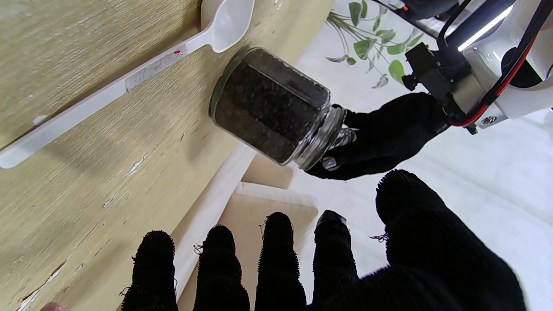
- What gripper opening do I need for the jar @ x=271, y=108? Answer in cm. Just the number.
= 10.3
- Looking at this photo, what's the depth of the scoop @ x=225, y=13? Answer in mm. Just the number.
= 170
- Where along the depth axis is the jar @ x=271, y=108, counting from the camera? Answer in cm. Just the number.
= 26.1
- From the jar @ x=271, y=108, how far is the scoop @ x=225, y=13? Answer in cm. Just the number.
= 10.9
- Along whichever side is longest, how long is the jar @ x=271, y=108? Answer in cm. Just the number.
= 15.3
